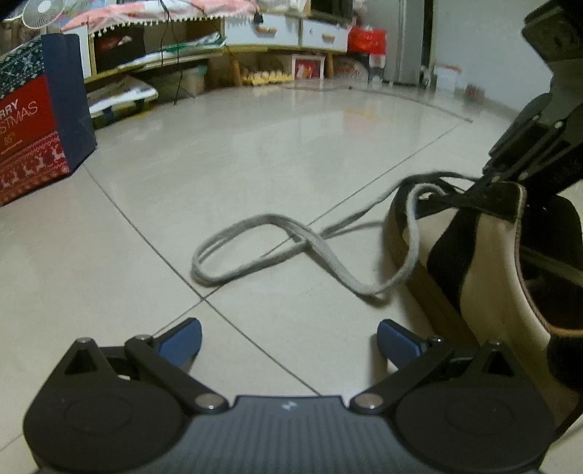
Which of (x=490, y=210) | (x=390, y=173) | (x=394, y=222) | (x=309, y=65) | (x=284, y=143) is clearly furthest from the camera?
(x=309, y=65)

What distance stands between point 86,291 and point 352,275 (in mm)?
204

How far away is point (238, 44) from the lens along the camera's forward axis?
0.881 metres

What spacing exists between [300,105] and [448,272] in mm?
685

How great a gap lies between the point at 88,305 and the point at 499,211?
263 mm

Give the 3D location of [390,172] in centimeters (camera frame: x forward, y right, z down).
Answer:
(32.7, 13.2, -11.0)

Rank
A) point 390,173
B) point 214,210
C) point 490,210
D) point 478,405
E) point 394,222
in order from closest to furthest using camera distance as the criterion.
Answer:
point 478,405
point 490,210
point 394,222
point 214,210
point 390,173

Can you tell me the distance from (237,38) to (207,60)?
17.2 centimetres

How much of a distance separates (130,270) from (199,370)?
0.108 metres

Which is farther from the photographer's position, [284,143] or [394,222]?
[284,143]

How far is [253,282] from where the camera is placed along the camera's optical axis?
0.182m

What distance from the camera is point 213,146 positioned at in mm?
400

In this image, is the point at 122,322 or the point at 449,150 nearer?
the point at 122,322

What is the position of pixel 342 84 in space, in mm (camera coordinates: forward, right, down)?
(1229, 284, -922)

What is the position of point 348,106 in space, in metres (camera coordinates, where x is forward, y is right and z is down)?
(0.689, 0.170, -0.433)

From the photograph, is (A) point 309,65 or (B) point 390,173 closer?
(B) point 390,173

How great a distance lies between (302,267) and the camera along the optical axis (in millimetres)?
193

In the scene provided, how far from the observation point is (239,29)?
836 millimetres

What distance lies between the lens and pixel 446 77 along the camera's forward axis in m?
2.384

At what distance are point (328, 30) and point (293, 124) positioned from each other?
1.247 m

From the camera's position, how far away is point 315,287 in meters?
0.178

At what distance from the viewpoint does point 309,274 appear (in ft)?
0.617

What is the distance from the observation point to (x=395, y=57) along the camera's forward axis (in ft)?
4.748
